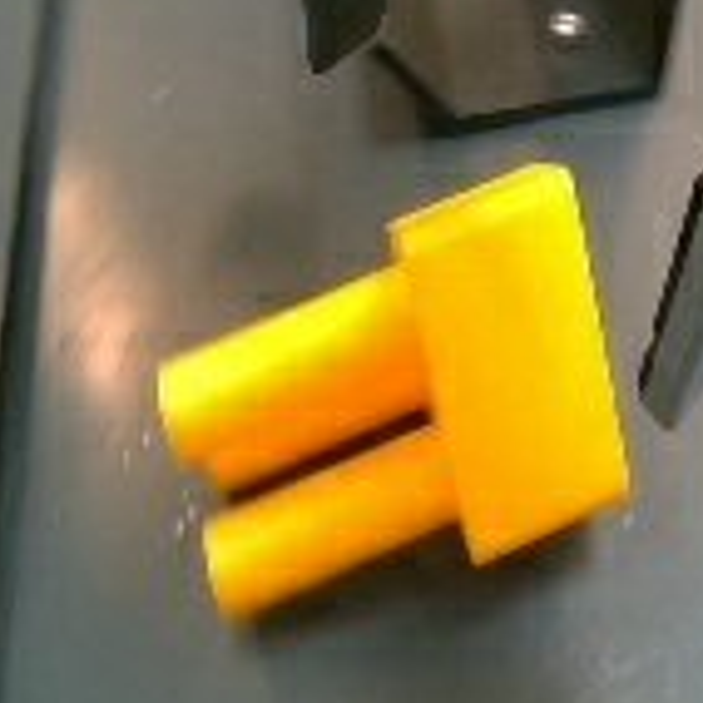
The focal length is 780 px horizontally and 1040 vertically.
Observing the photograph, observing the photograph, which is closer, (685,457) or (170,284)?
(685,457)

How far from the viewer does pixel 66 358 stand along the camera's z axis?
0.25 meters

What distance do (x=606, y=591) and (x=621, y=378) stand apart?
51 millimetres

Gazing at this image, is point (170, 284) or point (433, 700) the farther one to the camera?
point (170, 284)

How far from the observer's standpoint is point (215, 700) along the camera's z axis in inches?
7.87

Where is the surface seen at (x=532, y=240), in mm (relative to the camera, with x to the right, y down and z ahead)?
(41, -19, 170)

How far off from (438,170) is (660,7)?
0.09 metres

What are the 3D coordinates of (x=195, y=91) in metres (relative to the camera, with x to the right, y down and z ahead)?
(-0.057, -0.073, 0.295)

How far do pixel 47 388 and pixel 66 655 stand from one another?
0.07m

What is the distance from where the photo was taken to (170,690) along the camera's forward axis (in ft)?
0.66

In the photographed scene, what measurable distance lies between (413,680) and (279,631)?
0.119 feet

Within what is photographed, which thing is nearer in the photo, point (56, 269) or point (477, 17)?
point (56, 269)

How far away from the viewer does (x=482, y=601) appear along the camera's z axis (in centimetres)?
20.2

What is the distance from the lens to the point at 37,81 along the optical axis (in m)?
0.30

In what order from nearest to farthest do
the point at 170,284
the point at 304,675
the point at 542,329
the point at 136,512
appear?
the point at 542,329, the point at 304,675, the point at 136,512, the point at 170,284

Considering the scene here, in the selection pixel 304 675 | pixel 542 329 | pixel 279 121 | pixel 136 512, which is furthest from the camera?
pixel 279 121

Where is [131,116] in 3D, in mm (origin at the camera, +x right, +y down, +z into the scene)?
(-79, -65, 292)

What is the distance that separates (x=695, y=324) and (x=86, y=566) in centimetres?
16.9

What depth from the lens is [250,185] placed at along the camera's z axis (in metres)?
0.27

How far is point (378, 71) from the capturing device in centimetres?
29.1

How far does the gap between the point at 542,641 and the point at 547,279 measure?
0.07m

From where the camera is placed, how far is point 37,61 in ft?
0.98

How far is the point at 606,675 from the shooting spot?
19.0 cm
